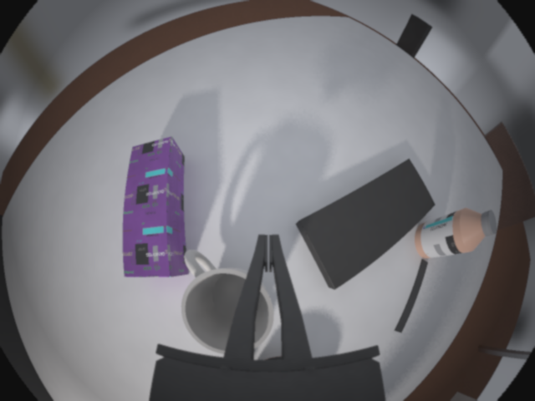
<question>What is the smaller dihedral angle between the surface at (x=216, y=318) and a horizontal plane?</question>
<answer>about 85°</answer>
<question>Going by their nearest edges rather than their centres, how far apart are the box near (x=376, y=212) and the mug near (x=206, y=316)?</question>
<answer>about 7 cm</answer>
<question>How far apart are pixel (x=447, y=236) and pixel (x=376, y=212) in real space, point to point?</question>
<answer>about 11 cm</answer>
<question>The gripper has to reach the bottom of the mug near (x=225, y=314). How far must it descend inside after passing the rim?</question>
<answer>about 8 cm</answer>
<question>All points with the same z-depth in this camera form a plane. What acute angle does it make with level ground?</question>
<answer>about 18°</answer>
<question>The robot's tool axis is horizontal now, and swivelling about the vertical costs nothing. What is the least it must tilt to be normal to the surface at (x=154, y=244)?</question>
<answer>about 90°</answer>
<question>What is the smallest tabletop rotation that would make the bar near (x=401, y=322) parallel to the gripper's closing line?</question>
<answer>about 60°</answer>
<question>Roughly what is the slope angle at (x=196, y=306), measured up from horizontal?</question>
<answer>about 88°</answer>
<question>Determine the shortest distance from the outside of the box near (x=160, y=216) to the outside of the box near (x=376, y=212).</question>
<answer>about 14 cm</answer>
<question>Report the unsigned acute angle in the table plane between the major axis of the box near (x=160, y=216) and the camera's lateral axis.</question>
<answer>about 81°</answer>
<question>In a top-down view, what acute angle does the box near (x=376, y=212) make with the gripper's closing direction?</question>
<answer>about 27°</answer>
